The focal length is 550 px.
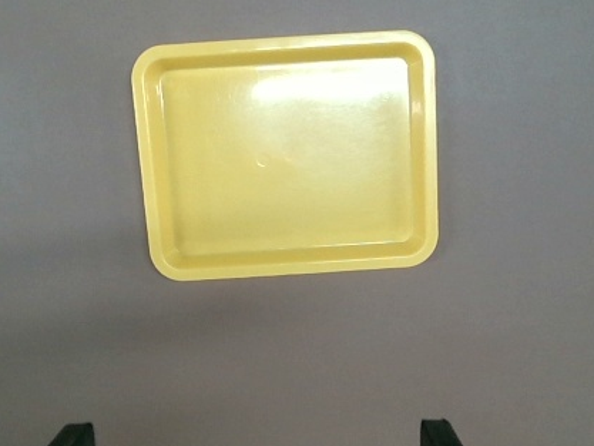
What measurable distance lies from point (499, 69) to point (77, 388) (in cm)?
63.9

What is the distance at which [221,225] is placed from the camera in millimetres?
658

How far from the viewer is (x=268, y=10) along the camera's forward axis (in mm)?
616

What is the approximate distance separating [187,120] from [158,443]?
0.410 metres

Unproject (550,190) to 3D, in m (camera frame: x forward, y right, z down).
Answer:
(0.648, 0.298, -0.039)

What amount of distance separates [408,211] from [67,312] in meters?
0.432

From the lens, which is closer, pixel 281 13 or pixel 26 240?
pixel 281 13

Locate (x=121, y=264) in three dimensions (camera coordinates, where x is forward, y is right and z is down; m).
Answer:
(0.664, -0.212, 0.050)

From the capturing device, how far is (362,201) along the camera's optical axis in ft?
2.139

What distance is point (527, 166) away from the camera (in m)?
0.644

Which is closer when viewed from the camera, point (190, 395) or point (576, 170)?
point (576, 170)

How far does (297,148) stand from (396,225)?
0.149m

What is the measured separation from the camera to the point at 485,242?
658 mm

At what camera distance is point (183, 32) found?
62.0 cm

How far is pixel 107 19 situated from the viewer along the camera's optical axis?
619mm

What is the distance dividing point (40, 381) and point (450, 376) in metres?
0.516

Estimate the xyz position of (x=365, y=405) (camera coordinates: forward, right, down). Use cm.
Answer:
(69.2, 8.6, 23.0)

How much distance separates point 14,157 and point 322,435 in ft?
1.661

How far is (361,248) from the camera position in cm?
65.5

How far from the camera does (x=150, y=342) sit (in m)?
0.680
